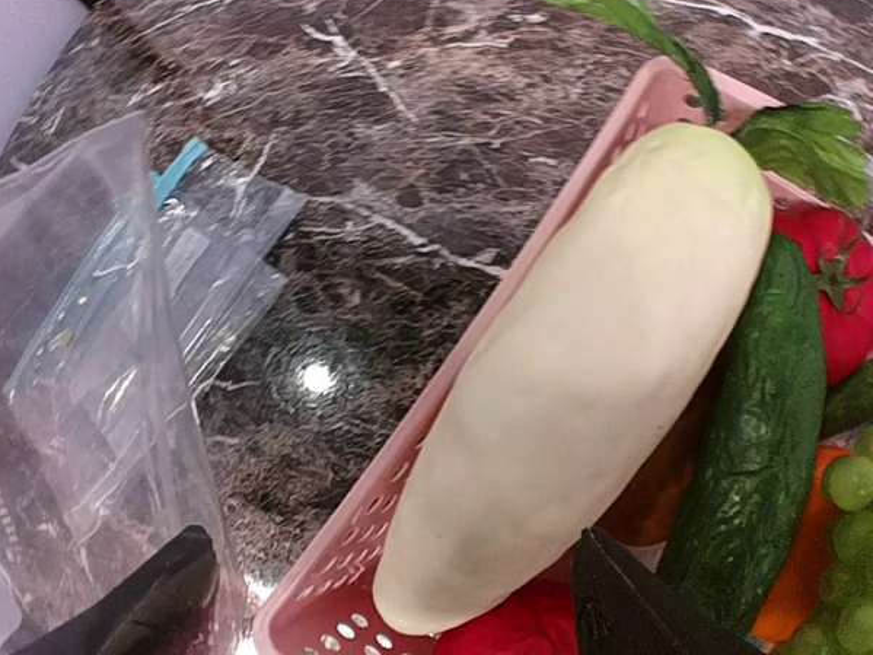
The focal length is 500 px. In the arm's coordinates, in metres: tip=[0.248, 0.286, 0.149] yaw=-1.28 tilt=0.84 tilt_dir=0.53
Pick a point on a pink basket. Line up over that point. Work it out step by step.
Pink basket: pixel (321, 611)
Going straight down, the gripper lands at: (437, 538)
Gap right in the picture ≈ -0.057 m
Gap up in the picture ≈ -0.037 m
Picture right, in the arm's axes = (cos(yaw), sin(yaw)) = (cos(-1.28), sin(-1.28)) = (0.287, -0.958)
Picture up, in the arm's axes = (-sin(yaw), cos(yaw)) = (0.958, 0.287)
Move = gap right · picture right + gap up · picture up = -0.057 · (0.287, -0.958) + (-0.037) · (0.958, 0.287) = (-0.052, 0.044) m
New position = tip + move = (0.248, 0.286) + (-0.052, 0.044) = (0.196, 0.330) m
Length of the move = √((-0.052)² + 0.044²) = 0.068 m
Lined up before the move (within 0.02 m)? 0.068 ≥ 0.02, so no
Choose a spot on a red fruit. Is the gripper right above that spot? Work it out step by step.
Red fruit: pixel (534, 625)
Going straight down, the gripper lands at: (437, 538)
Gap right in the picture ≈ 0.027 m
Gap up in the picture ≈ -0.034 m
Picture right, in the arm's axes = (cos(yaw), sin(yaw)) = (cos(-1.28), sin(-1.28)) = (0.287, -0.958)
Picture up, in the arm's axes = (-sin(yaw), cos(yaw)) = (0.958, 0.287)
Move = gap right · picture right + gap up · picture up = 0.027 · (0.287, -0.958) + (-0.034) · (0.958, 0.287) = (-0.025, -0.036) m
New position = tip + move = (0.248, 0.286) + (-0.025, -0.036) = (0.223, 0.250) m
Length of the move = √((-0.025)² + (-0.036)²) = 0.044 m
Lined up (within 0.02 m)? 0.044 ≥ 0.02, so no
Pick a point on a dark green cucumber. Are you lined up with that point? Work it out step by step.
Dark green cucumber: pixel (742, 509)
Going straight down, the gripper lands at: (437, 538)
Gap right in the picture ≈ 0.094 m
Gap up in the picture ≈ -0.001 m
Picture right, in the arm's axes = (cos(yaw), sin(yaw)) = (cos(-1.28), sin(-1.28)) = (0.287, -0.958)
Picture up, in the arm's axes = (-sin(yaw), cos(yaw)) = (0.958, 0.287)
Move = gap right · picture right + gap up · picture up = 0.094 · (0.287, -0.958) + (-0.001) · (0.958, 0.287) = (0.026, -0.090) m
New position = tip + move = (0.248, 0.286) + (0.026, -0.090) = (0.274, 0.196) m
Length of the move = √(0.026² + (-0.090)²) = 0.094 m
Lined up (within 0.02 m)? 0.094 ≥ 0.02, so no
